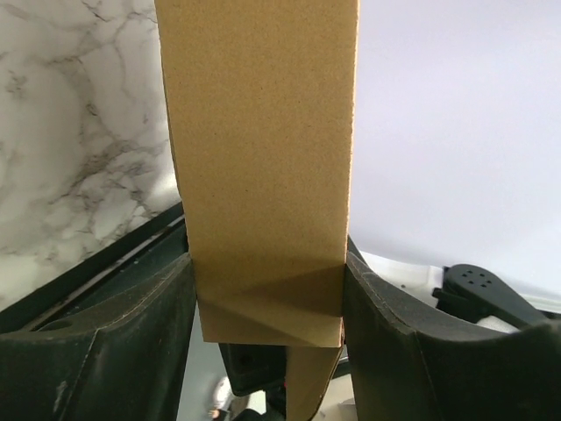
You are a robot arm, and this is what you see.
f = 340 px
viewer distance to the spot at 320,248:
12.7cm.
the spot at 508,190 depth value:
70.2cm.
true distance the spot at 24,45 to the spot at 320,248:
22.4cm.
